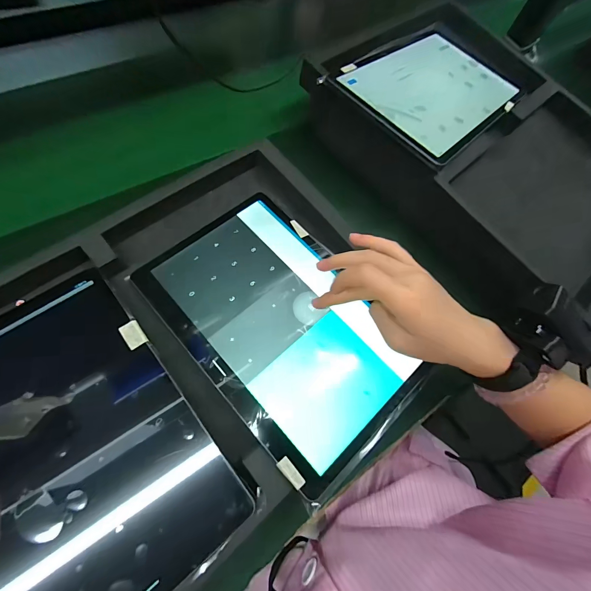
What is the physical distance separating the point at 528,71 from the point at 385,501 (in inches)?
22.57

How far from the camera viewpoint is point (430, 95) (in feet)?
1.19

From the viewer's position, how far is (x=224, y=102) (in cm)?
57.3

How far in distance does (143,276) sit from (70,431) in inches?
41.26

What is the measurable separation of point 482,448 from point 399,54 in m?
0.94

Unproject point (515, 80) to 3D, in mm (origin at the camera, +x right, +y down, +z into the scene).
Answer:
(303, -296, 421)

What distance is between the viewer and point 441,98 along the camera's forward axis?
366 mm

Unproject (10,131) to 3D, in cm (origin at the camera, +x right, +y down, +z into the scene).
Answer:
(-34.5, -19.9, 36.9)

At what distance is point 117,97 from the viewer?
1.565 feet

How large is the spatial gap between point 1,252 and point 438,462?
573mm

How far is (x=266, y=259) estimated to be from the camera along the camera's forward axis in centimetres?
31.0

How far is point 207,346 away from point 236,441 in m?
0.08

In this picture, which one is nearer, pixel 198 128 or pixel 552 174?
pixel 552 174

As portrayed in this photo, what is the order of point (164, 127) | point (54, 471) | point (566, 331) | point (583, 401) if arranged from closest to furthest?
point (566, 331), point (583, 401), point (164, 127), point (54, 471)

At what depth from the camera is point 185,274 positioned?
0.30m

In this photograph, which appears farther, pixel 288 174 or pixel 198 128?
pixel 198 128

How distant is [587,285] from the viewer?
0.32 metres

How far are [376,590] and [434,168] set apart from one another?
366 mm

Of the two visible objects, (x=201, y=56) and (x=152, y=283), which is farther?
(x=201, y=56)

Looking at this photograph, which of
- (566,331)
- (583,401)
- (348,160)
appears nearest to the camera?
(566,331)

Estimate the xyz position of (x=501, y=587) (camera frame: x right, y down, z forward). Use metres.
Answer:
(0.114, 0.161, 0.168)

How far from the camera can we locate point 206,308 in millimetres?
285

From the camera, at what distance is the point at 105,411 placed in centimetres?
111.2
